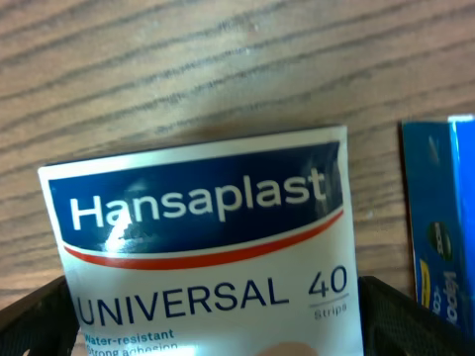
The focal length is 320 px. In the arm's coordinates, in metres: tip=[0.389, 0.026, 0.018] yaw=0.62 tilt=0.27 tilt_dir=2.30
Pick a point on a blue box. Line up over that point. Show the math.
Blue box: at (467, 153)
Where the gripper would land: (212, 294)
Offset right in the image ≈ 0.066 m
Offset up in the image ≈ 0.043 m
Image right, in the arm's axes = (cos(yaw), sin(yaw)) = (cos(0.62), sin(0.62)) = (0.814, 0.581)
Image up, in the arm's axes = (-sin(yaw), cos(yaw)) = (-0.581, 0.814)
Move = offset right × image right + offset up × image up = 0.066 × (0.814, 0.581) + 0.043 × (-0.581, 0.814) = (0.029, 0.073) m
Target = tip + move = (0.389, 0.026) + (0.029, 0.073) = (0.418, 0.099) m
Length of the move = √(0.029² + 0.073²) = 0.079 m
Lined up to begin with (within 0.02 m)? 0.079 ≥ 0.02, so no
